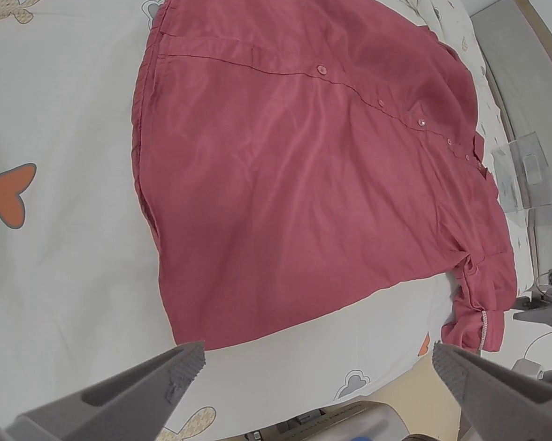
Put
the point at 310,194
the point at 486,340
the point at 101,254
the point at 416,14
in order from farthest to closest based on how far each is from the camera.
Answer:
the point at 416,14, the point at 486,340, the point at 310,194, the point at 101,254

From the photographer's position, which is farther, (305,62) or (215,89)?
(305,62)

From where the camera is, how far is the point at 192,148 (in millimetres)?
176

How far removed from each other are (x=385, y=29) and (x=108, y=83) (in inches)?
12.89

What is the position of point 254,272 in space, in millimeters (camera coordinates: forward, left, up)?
(169, 16, -36)

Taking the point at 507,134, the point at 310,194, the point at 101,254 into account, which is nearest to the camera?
the point at 101,254

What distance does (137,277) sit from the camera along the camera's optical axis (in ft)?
0.488

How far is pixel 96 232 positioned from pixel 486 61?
1598 millimetres

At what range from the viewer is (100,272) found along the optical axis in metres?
0.139

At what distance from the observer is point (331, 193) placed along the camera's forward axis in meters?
0.213

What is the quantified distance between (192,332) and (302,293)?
3.20 inches

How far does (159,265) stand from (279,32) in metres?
0.253

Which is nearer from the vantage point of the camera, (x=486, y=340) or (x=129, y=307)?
(x=129, y=307)

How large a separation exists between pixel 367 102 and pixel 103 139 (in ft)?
0.911

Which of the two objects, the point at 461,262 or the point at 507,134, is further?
the point at 507,134

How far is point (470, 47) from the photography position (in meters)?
0.523

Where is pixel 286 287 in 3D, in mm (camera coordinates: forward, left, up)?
(173, -7, -48)

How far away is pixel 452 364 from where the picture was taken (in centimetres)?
6.5

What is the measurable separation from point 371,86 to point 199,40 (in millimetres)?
223

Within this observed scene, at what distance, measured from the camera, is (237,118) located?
0.638 ft

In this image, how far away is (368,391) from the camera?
0.717 feet

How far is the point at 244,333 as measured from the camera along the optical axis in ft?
0.504

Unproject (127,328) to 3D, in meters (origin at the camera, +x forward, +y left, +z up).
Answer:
(0.140, 0.098, -0.068)
